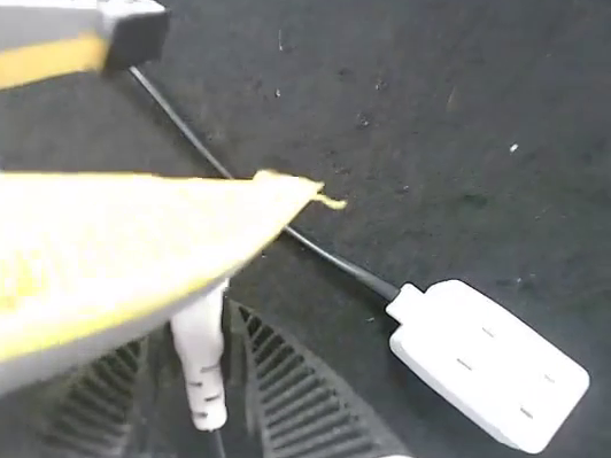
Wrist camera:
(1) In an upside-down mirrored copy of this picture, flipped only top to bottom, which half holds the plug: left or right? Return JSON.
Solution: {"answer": "left"}
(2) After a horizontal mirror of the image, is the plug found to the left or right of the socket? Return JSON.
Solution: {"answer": "right"}
